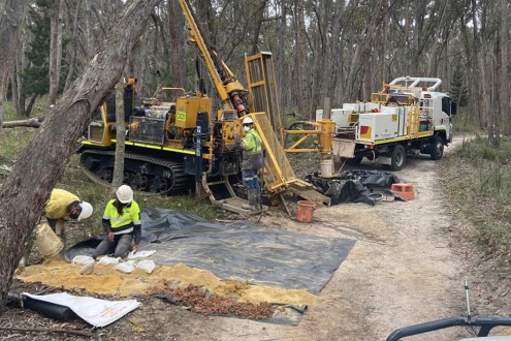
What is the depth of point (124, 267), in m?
7.070
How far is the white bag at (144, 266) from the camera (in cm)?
712.1
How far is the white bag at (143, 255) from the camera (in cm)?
772.7
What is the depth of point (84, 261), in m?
7.074
